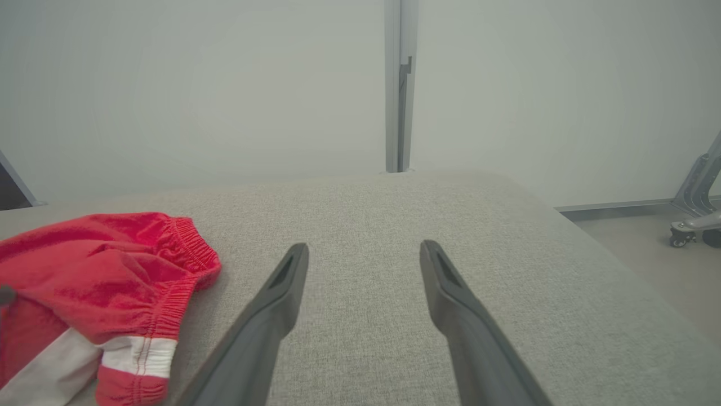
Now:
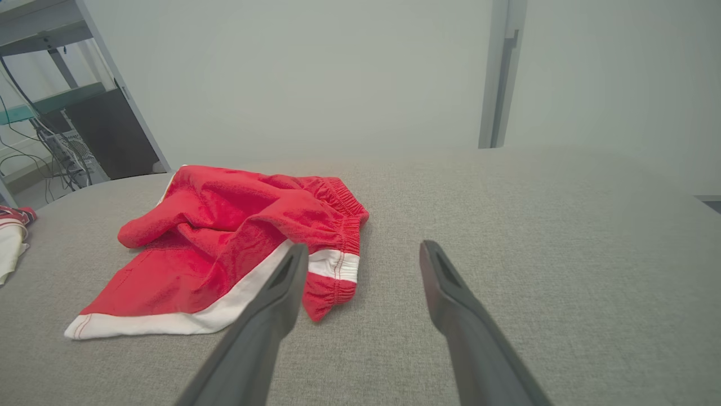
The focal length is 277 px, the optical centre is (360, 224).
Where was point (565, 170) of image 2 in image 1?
[448, 196]
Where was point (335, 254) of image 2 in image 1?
[137, 341]
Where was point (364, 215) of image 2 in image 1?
[208, 272]
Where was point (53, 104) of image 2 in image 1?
out of view
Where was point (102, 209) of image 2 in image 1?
out of view
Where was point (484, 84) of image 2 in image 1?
[385, 108]
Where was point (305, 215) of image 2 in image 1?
[99, 289]
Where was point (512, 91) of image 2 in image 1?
[412, 115]
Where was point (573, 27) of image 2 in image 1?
[460, 57]
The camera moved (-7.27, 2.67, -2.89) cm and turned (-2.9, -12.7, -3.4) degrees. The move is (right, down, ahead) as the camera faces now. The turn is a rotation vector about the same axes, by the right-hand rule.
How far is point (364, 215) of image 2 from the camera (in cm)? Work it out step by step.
Match in image 1: (208, 272)
Lens distortion: small
Without the rotation = (208, 272) rotated by (2.9, 12.7, 3.4) degrees = (279, 248)
Parallax in x = 279 - 364 = -85 px
Pixels from centre = 279 - 360 = -81 px
Depth = (focal length * move right - pixels from centre * move ahead) / parallax = (277 * (-7.27) - (-81) * (-2.89)) / (-85) = (-2013.79 - 234.09) / (-85) = -2247.88 / (-85) = 26.4 cm
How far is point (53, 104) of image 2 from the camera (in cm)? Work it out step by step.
Match in image 1: out of view, so can't triangulate
Estimated depth ~ 104.5 cm
